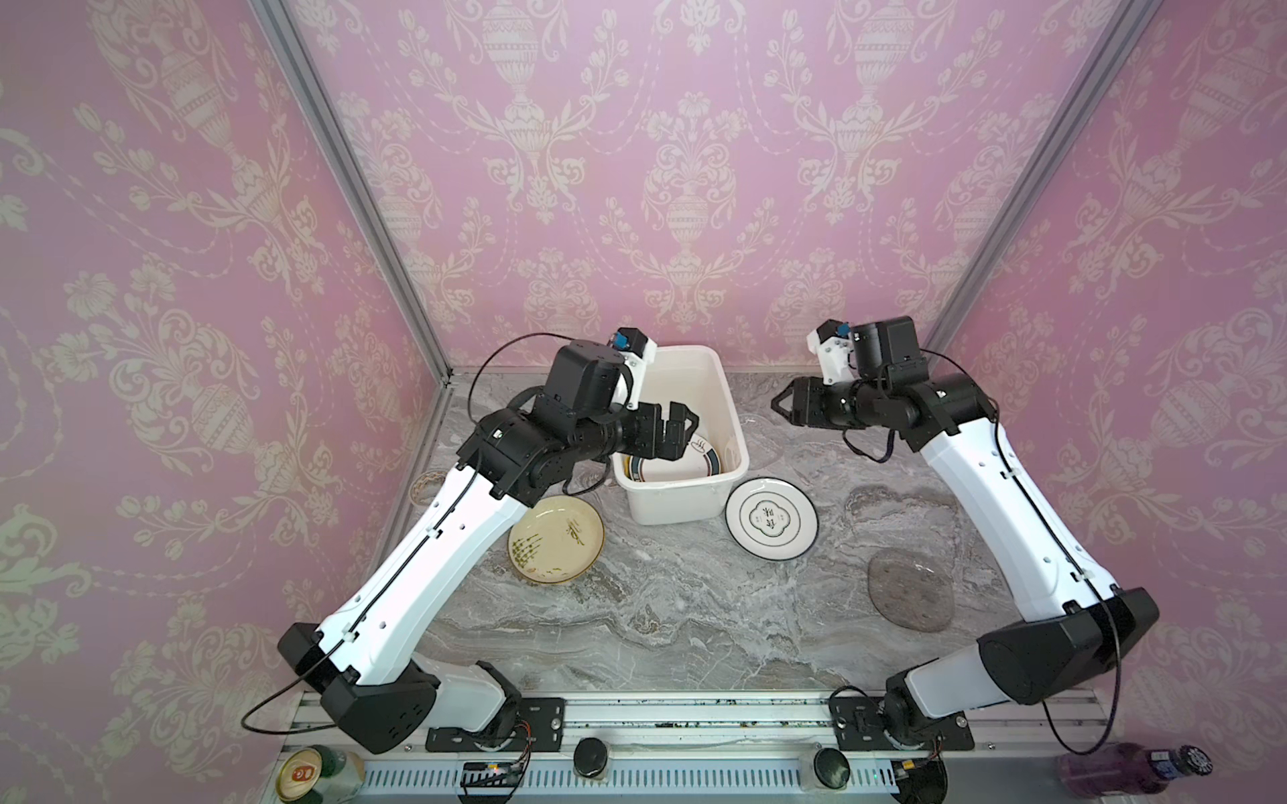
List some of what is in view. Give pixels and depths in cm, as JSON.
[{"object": "clear glass plate", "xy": [911, 589], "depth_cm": 89.0}, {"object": "green can bottle", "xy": [318, 773], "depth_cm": 62.5}, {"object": "purple water bottle", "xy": [1085, 772], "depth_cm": 67.9}]
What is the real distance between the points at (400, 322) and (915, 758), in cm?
124.3
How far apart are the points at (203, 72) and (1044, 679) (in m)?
1.120
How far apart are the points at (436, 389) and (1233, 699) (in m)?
1.481
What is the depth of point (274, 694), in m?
0.375
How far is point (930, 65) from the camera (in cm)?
76.8
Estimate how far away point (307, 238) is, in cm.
80.0
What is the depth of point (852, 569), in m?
0.914
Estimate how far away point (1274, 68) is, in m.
0.559
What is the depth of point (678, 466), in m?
1.018
